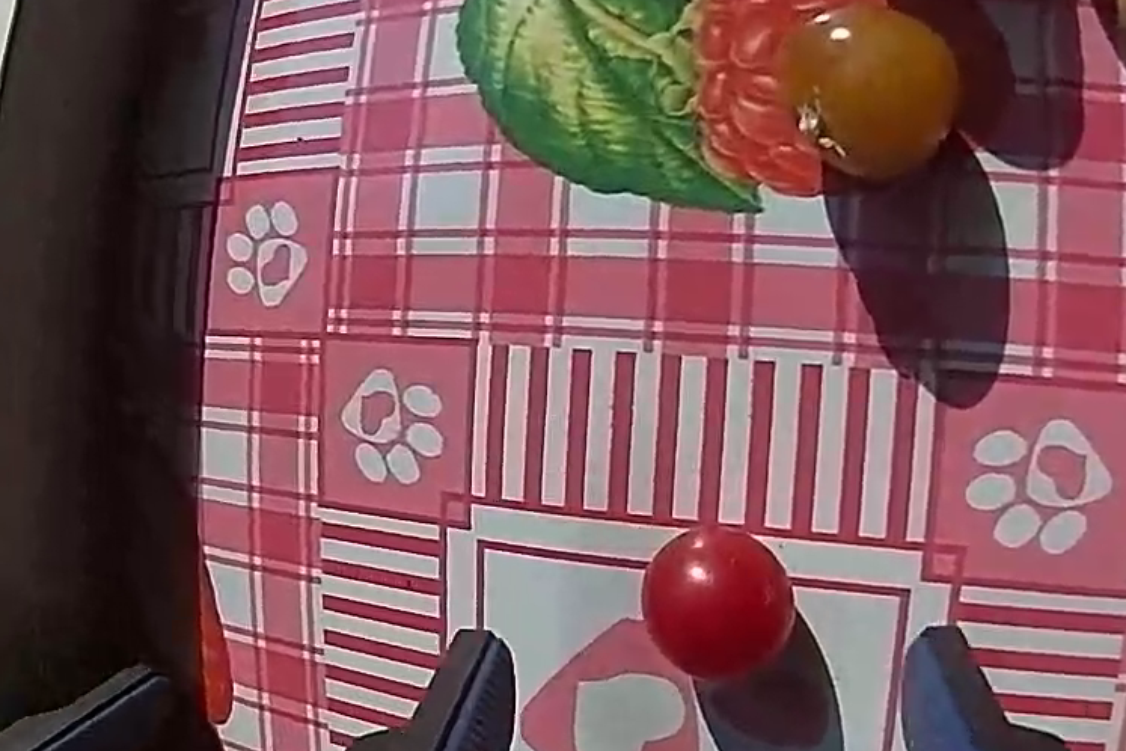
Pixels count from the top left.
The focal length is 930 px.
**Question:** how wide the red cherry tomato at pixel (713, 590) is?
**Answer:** Maybe 1.9 cm.

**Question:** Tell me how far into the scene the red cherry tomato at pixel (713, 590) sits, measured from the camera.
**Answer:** Estimated at 11.5 cm.

